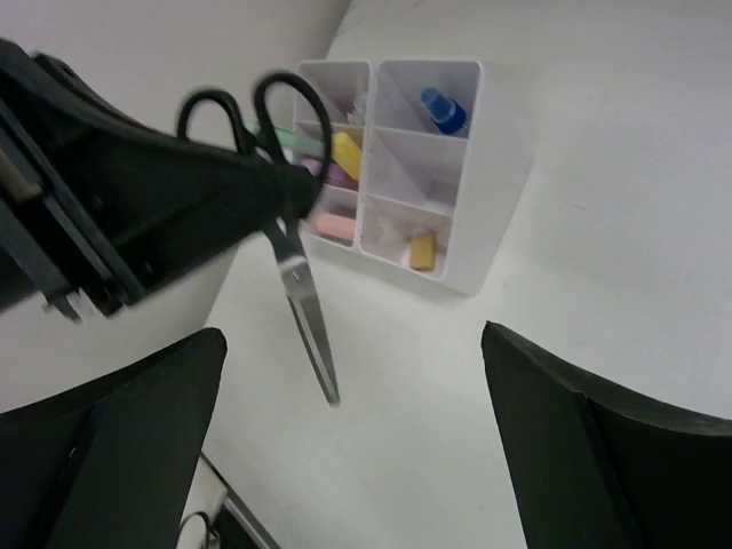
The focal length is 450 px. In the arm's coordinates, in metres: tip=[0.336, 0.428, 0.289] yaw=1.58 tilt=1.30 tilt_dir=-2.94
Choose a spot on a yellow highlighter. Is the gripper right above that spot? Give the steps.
Yellow highlighter: at (347, 153)
Spot straight below the gripper: (553, 400)
Gap right in the picture ≈ -0.111 m
Gap up in the picture ≈ 0.202 m
Picture right, in the arm's axes = (cos(yaw), sin(yaw)) = (cos(1.58), sin(1.58)) = (-0.009, 1.000)
Picture up, in the arm's axes = (-sin(yaw), cos(yaw)) = (-1.000, -0.009)
Move = gap right · picture right + gap up · picture up = -0.111 · (-0.009, 1.000) + 0.202 · (-1.000, -0.009) = (-0.201, -0.113) m
New position = tip + move = (0.336, 0.428) + (-0.201, -0.113) = (0.135, 0.315) m
Length of the move = √((-0.201)² + (-0.113)²) = 0.231 m
Lined up (within 0.02 m)? 0.231 ≥ 0.02, so no
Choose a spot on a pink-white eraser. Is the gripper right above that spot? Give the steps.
Pink-white eraser: at (334, 225)
Spot straight below the gripper: (553, 400)
Gap right in the picture ≈ -0.178 m
Gap up in the picture ≈ 0.182 m
Picture right, in the arm's axes = (cos(yaw), sin(yaw)) = (cos(1.58), sin(1.58)) = (-0.009, 1.000)
Picture up, in the arm's axes = (-sin(yaw), cos(yaw)) = (-1.000, -0.009)
Move = gap right · picture right + gap up · picture up = -0.178 · (-0.009, 1.000) + 0.182 · (-1.000, -0.009) = (-0.180, -0.180) m
New position = tip + move = (0.336, 0.428) + (-0.180, -0.180) = (0.156, 0.248) m
Length of the move = √((-0.180)² + (-0.180)²) = 0.255 m
Lined up (within 0.02 m)? 0.255 ≥ 0.02, so no
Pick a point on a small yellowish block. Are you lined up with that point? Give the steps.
Small yellowish block: at (423, 257)
Spot straight below the gripper: (553, 400)
Gap right in the picture ≈ -0.094 m
Gap up in the picture ≈ 0.135 m
Picture right, in the arm's axes = (cos(yaw), sin(yaw)) = (cos(1.58), sin(1.58)) = (-0.009, 1.000)
Picture up, in the arm's axes = (-sin(yaw), cos(yaw)) = (-1.000, -0.009)
Move = gap right · picture right + gap up · picture up = -0.094 · (-0.009, 1.000) + 0.135 · (-1.000, -0.009) = (-0.134, -0.095) m
New position = tip + move = (0.336, 0.428) + (-0.134, -0.095) = (0.202, 0.333) m
Length of the move = √((-0.134)² + (-0.095)²) = 0.164 m
Lined up (within 0.02 m)? 0.164 ≥ 0.02, so no
